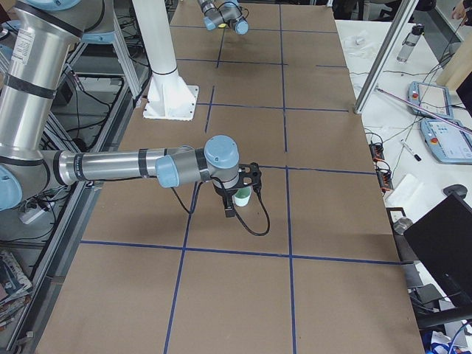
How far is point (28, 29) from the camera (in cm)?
52.0
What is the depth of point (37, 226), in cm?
185.7
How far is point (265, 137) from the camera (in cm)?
134.6
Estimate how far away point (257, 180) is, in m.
0.745
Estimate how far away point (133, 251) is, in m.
1.014
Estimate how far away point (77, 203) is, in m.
1.991
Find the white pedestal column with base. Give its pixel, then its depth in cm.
(170, 97), 138.3 cm
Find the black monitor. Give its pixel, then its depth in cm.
(442, 238), 82.4 cm
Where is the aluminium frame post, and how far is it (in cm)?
(405, 12), 101.6 cm
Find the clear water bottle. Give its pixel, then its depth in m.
(410, 41), 1.820 m
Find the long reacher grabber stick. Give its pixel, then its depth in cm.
(445, 119), 151.9 cm
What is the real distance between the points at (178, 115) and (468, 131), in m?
1.561
